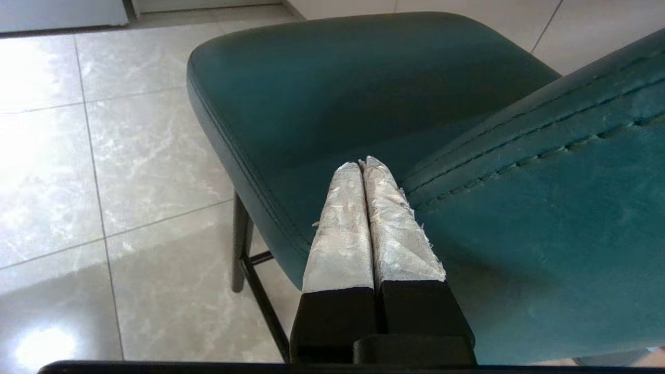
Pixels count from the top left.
By what amount is the point at (56,105) deeper than the point at (170,287)? Roughly is fine.
=> 337 millimetres
How far does the camera sit from the point at (9,154)? Roughly is fine.
=> 951 millimetres
Give the depth of the point at (103,144) relative to the camera. Roughly is fine.
=> 1022 millimetres
Depth of the point at (114,302) from the viewer? Roughly is fine.
=> 729 millimetres
What's the distance from my viewpoint to the point at (227,108)? Roughly is fine.
=> 270 millimetres
From the point at (87,104), how far is the point at (227,108)? Roughly is fine.
=> 1160 millimetres
What's the range from the camera to the point at (87,104)? Roughly is fine.
=> 1128 millimetres
